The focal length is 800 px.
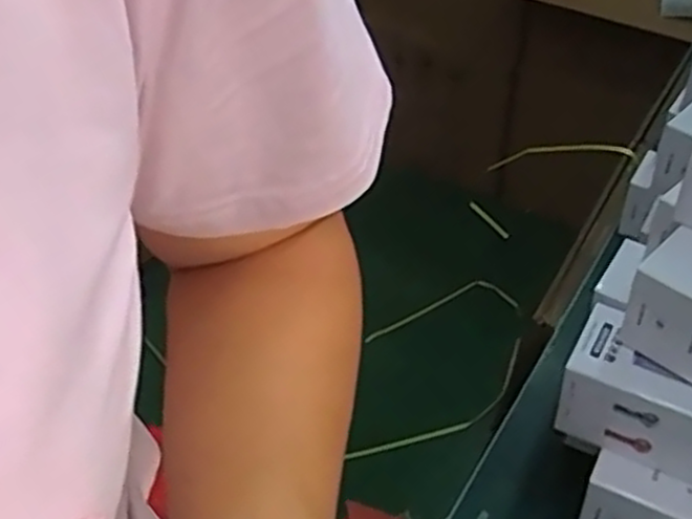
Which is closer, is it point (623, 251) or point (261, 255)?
point (261, 255)

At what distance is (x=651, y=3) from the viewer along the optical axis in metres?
1.407

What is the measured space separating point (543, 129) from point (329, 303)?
1.611 m

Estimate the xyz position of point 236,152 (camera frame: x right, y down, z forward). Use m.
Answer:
(-0.035, -0.036, 0.268)

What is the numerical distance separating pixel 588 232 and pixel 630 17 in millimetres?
709

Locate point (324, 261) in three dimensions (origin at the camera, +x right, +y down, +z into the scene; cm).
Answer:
(-0.8, 0.1, 34.4)

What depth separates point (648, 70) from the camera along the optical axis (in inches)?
57.66

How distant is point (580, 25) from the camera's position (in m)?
1.636

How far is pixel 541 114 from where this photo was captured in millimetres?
1832

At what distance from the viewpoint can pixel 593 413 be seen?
1.791 ft

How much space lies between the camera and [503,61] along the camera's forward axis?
189.7cm

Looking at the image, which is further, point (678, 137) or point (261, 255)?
point (678, 137)

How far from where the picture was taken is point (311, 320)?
0.327 meters

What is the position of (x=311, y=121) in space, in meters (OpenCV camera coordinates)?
(-0.010, -0.046, 0.265)

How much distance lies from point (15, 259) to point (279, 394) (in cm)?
15.3

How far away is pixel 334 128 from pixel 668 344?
345 millimetres

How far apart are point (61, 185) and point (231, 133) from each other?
0.093 m

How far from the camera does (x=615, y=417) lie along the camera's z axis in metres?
0.537

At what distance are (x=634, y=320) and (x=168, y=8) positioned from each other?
41.4 cm

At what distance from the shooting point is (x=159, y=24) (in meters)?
0.210
